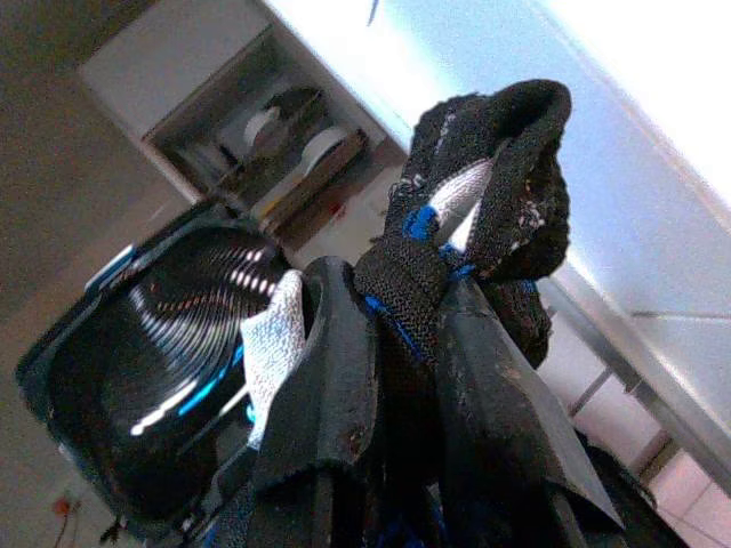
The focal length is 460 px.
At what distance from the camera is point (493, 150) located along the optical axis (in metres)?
0.10

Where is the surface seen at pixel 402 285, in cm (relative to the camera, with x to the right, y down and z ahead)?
(0.8, 0.3, 8.7)

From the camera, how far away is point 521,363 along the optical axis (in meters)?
0.07

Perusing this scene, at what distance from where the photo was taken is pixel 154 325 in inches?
32.30

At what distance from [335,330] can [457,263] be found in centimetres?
3.2

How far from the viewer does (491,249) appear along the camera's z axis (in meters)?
0.09

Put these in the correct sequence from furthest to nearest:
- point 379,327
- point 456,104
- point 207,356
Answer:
point 207,356
point 456,104
point 379,327

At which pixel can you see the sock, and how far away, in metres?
(516,171), 0.096 metres

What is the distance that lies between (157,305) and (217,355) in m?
0.15

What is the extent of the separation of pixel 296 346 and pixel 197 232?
2.678 ft

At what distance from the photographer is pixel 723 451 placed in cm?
34.3

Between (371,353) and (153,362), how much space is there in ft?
2.76

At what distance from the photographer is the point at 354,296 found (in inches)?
3.38

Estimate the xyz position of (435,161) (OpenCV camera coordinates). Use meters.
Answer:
(0.017, -0.024, 0.104)

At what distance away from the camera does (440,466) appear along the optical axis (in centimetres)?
7.9

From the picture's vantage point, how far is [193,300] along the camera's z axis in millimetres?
814

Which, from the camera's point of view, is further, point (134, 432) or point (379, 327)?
point (134, 432)

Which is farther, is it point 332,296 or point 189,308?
point 189,308
